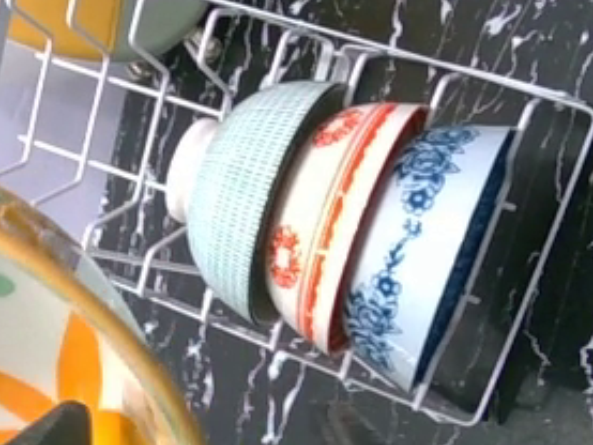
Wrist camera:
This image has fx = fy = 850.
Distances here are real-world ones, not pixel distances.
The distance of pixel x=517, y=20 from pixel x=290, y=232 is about 184 mm.
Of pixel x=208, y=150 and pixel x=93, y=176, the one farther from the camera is pixel x=93, y=176.
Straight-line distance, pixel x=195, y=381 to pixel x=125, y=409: 502 mm.
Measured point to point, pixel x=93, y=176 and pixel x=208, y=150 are 531 mm apart.
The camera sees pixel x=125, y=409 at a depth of 144 mm.
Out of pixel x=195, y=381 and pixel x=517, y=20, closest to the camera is pixel x=517, y=20.
